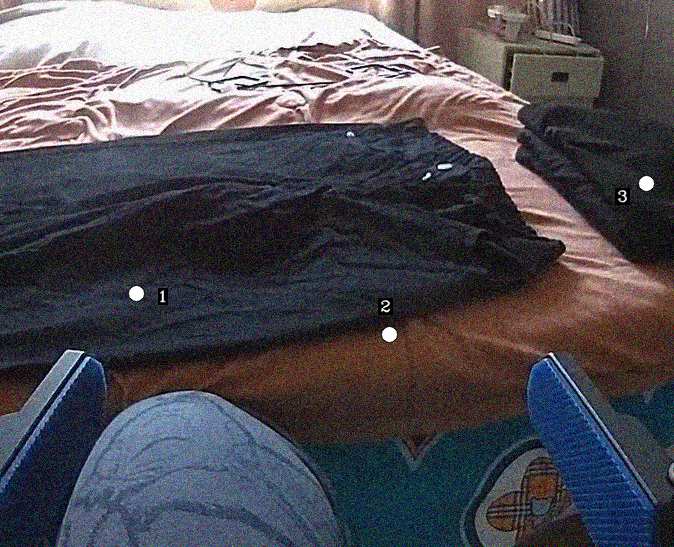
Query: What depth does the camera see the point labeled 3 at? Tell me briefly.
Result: About 23.0 inches from the camera.
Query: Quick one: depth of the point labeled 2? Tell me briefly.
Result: About 17.6 inches from the camera.
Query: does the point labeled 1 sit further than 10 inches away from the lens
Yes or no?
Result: Yes.
